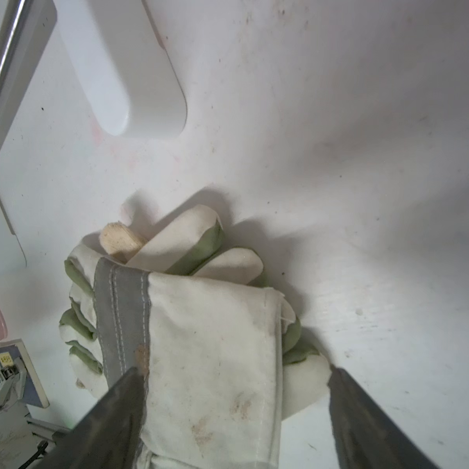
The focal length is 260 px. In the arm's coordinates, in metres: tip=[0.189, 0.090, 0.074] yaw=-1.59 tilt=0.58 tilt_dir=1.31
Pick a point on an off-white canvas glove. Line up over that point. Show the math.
Off-white canvas glove: at (212, 346)
Spot straight below the gripper: (281, 316)
Error right in the picture ~ -0.036 m
Error up in the picture ~ -0.026 m
Picture right, in the arm's axes = (cos(yaw), sin(yaw)) = (cos(-1.59), sin(-1.59)) = (-0.019, -1.000)
Picture up, in the arm's axes = (-sin(yaw), cos(yaw)) = (1.000, -0.019)
Move = error right * picture right + error up * picture up = -0.036 * (-0.019, -1.000) + (-0.026) * (1.000, -0.019) = (-0.025, 0.036) m
Goal = tip + move = (0.189, 0.090) + (-0.025, 0.036) = (0.164, 0.126) m
Distance to move = sqrt((-0.025)**2 + 0.036**2) = 0.044 m
Already lined up (within 0.02 m)? 0.044 >= 0.02, so no
